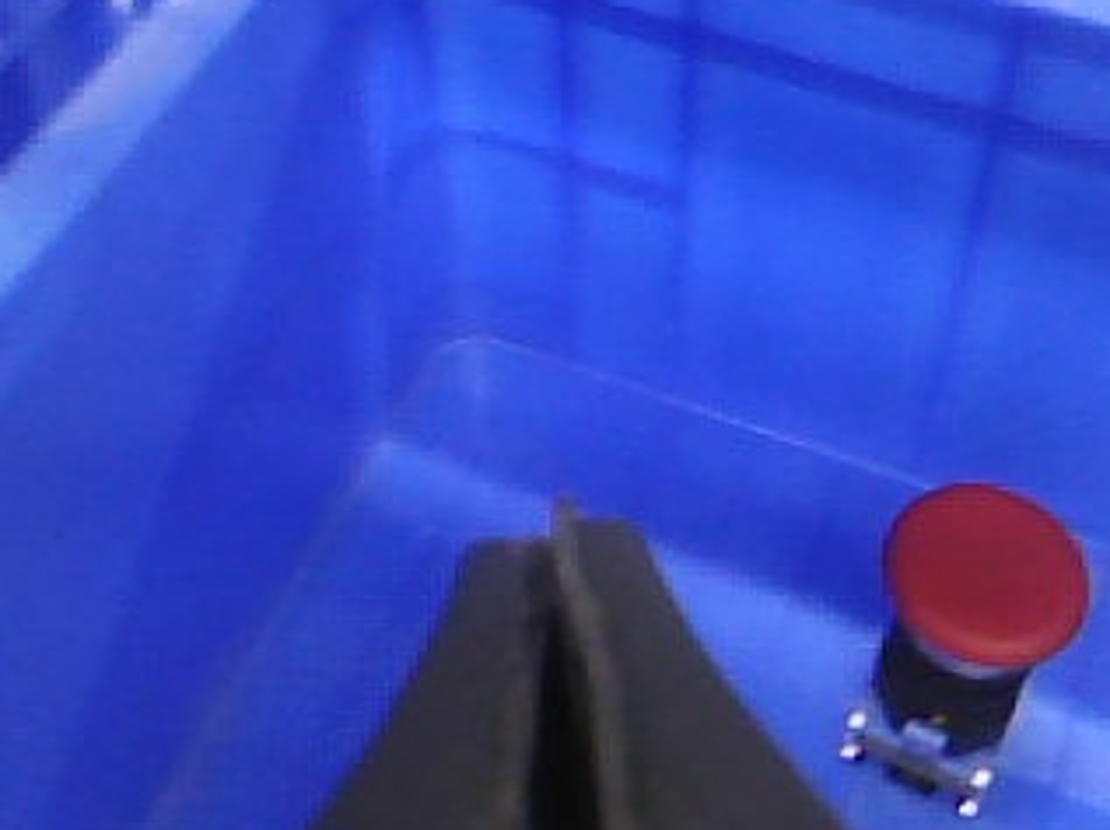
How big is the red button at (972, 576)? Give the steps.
Physical size ≈ 3.7 cm
Endpoints: (887, 576), (1087, 576)
Size in pixels = 1087 - 887 = 200 px
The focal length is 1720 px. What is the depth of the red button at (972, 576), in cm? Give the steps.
Distance = focal length × physical size / size in pixels = 1720 × 3.7 / 200 = 31.8 cm
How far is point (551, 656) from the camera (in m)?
0.10
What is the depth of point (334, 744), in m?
0.39
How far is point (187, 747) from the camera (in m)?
0.38
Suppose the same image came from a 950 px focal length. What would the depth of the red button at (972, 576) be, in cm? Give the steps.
Distance = focal length × physical size / size in pixels = 950 × 3.7 / 200 = 17.6 cm
